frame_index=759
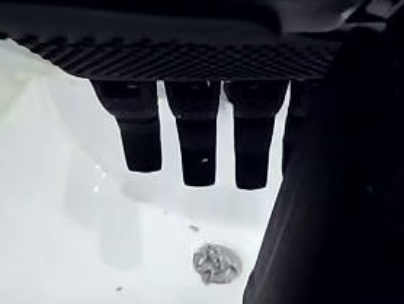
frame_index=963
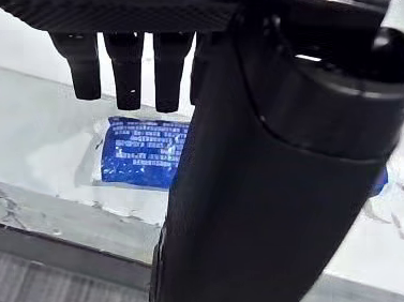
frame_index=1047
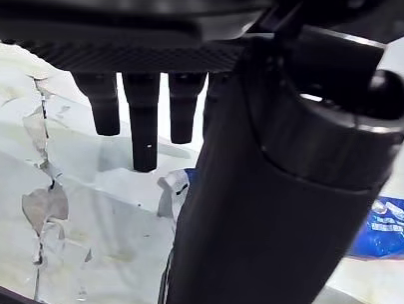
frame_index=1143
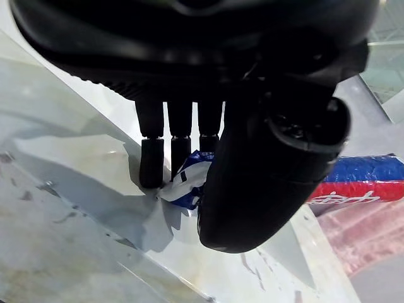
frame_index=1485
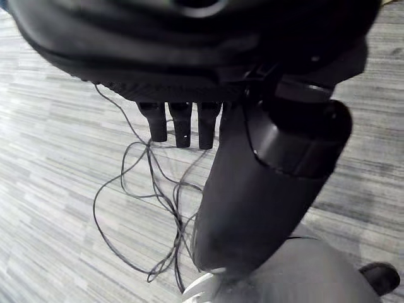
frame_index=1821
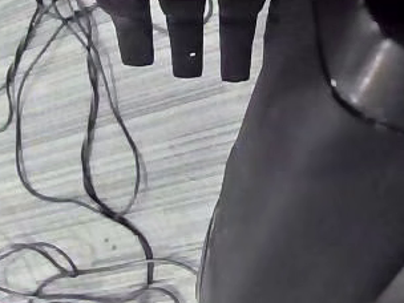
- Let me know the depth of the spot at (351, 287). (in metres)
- around 0.127 meters
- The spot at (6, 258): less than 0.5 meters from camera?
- no
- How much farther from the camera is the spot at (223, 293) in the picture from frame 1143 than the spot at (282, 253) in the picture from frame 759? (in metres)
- 0.090 meters
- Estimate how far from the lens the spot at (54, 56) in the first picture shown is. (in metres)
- around 0.079 meters
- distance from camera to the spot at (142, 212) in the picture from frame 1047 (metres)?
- around 0.172 meters
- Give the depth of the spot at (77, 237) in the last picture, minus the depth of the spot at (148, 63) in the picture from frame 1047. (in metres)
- 0.693 meters
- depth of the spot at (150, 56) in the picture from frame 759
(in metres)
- around 0.076 meters
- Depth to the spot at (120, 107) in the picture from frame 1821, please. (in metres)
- around 0.737 meters
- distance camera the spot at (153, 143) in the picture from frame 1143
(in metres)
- around 0.135 meters
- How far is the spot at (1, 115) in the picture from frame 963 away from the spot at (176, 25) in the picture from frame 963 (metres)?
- around 0.217 meters
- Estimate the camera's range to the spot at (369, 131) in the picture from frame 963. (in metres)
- around 0.047 meters
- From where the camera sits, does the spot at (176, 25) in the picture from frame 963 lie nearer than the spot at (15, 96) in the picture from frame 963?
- yes
